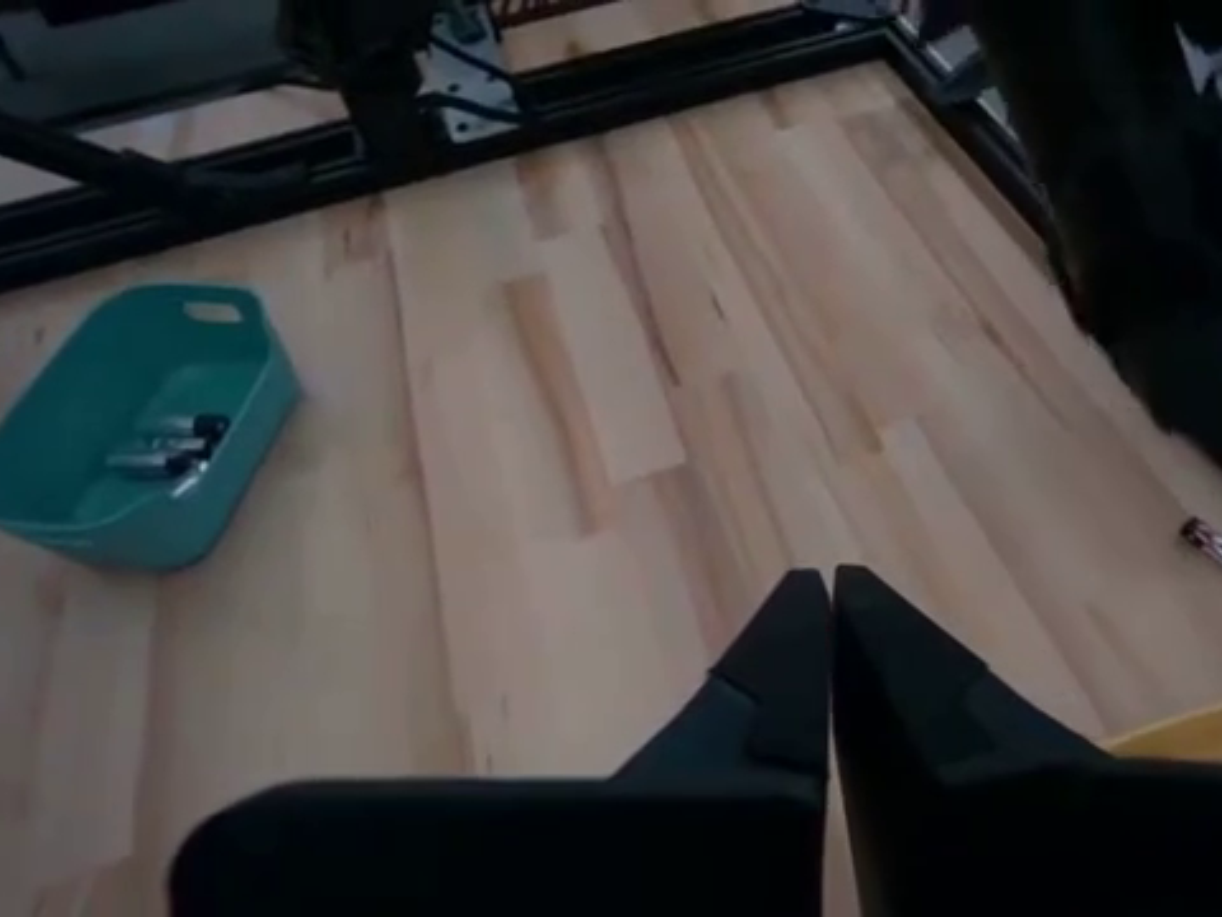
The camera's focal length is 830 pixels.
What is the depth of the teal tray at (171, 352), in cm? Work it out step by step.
Real size ≈ 15.9 cm
Opposite edges: (64, 551), (215, 285)
Apparent size = √((215 - 64)² + (551 - 285)²) = 306 px
Distance from the camera = focal length × real size / apparent size = 830 × 15.9 / 306 = 43.1 cm
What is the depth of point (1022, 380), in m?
0.441
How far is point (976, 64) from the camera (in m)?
0.554
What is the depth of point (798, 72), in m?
0.620
